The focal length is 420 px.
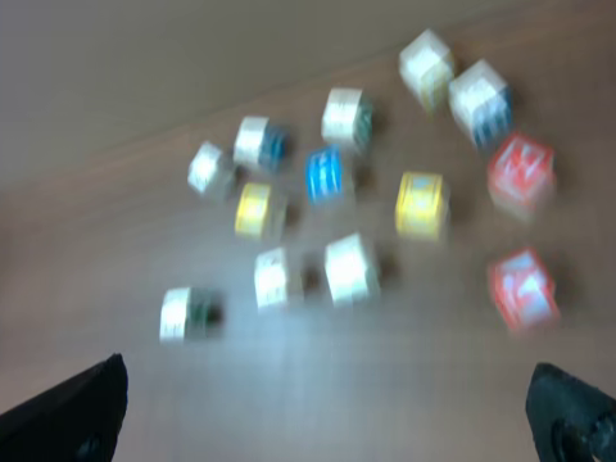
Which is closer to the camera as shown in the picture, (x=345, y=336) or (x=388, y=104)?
(x=345, y=336)

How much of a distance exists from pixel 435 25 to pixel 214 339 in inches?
13.27

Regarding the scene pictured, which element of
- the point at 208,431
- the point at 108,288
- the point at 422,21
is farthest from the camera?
the point at 108,288

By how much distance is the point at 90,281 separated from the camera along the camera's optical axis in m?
0.502

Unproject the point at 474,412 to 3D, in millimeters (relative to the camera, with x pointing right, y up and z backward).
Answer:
(111, -121, -272)

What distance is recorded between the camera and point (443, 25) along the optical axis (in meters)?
0.337

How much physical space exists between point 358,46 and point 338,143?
8.9 cm

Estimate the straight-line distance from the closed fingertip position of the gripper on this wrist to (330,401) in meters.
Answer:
0.249

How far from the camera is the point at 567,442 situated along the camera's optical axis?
0.257 ft

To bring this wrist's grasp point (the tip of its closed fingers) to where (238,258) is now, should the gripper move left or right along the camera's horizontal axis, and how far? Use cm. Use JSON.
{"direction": "left", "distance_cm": 7.0}

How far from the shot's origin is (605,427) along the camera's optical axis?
67mm

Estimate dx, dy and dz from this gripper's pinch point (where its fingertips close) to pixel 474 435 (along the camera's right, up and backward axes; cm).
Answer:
(10.6, -10.1, -17.4)

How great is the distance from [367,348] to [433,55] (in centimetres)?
23.0

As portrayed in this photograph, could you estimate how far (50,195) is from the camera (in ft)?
1.938

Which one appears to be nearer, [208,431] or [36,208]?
[208,431]

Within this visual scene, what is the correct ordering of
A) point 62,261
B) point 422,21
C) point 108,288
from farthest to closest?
point 62,261 > point 108,288 > point 422,21

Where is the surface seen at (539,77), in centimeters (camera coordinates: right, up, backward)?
(17.2, 11.4, -30.0)

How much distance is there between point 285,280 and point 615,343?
0.228m

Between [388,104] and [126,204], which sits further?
[126,204]

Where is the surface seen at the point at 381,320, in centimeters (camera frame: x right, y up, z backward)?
(5.7, -6.8, -31.8)

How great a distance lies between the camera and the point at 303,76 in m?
0.404

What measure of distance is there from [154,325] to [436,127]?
33.4 cm

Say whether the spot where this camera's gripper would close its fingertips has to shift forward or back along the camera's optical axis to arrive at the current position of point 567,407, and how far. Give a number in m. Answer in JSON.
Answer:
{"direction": "back", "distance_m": 0.018}

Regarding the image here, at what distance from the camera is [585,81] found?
28.3 cm

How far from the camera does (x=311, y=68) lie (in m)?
0.393

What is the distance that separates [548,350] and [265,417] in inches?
8.82

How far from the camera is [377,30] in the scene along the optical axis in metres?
0.344
